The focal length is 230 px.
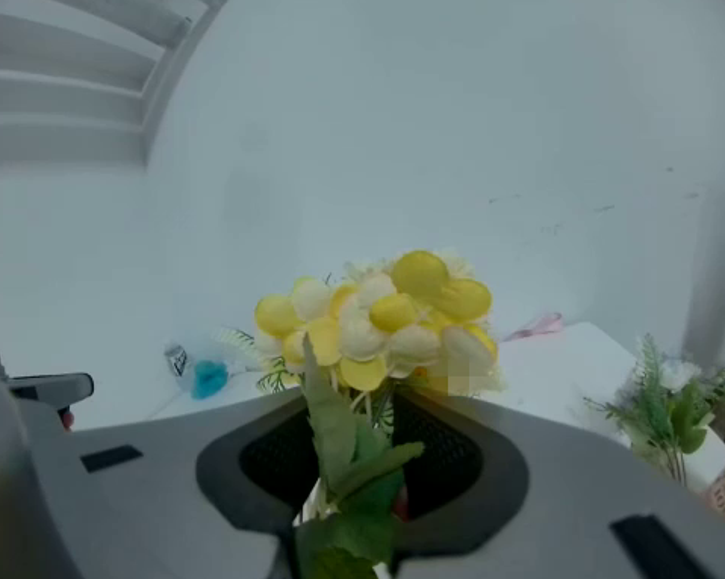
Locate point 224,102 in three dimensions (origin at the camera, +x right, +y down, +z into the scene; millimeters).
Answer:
(-388, -513, 463)

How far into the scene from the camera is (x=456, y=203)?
1.385 feet

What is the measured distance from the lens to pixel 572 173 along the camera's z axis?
0.335m

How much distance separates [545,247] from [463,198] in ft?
0.678

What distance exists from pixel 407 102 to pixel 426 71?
0.268ft

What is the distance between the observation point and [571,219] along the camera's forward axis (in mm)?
366

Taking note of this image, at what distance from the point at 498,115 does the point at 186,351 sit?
1116 millimetres

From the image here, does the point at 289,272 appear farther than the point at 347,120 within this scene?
Yes

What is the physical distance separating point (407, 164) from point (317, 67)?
12.89 inches

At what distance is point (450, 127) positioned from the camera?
0.377 metres

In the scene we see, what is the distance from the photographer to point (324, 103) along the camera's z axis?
416mm

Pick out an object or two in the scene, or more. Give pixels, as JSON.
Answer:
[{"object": "yellow blooms", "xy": [380, 318]}]

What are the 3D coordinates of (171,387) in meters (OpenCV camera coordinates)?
(-0.633, 0.335, 0.610)

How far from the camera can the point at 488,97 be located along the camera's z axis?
335mm

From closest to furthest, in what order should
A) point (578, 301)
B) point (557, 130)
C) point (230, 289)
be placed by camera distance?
point (557, 130), point (578, 301), point (230, 289)

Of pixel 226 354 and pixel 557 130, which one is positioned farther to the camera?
pixel 226 354

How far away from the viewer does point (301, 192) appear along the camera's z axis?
49.2 centimetres

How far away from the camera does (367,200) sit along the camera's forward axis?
1.522ft
